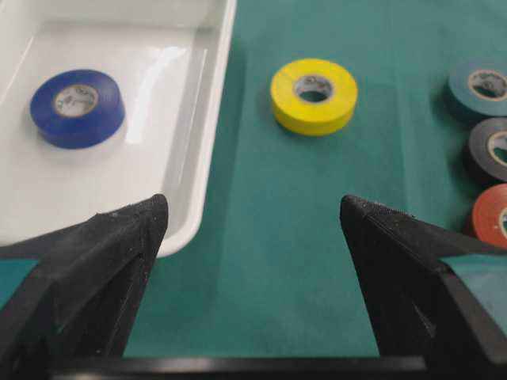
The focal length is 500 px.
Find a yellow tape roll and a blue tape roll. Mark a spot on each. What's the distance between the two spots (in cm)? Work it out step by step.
Yellow tape roll: pixel (314, 91), depth ≈ 45.4 cm
Blue tape roll: pixel (76, 108), depth ≈ 43.7 cm
Difference across the image ≈ 20.9 cm
Depth difference = 45.4 - 43.7 = 1.7 cm
Straight-line distance = sqrt(difference across the image^2 + depth difference^2) = sqrt(20.9^2 + 1.7^2) = 21.0 cm
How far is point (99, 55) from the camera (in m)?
0.486
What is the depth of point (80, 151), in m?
0.420
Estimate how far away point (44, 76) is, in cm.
46.9
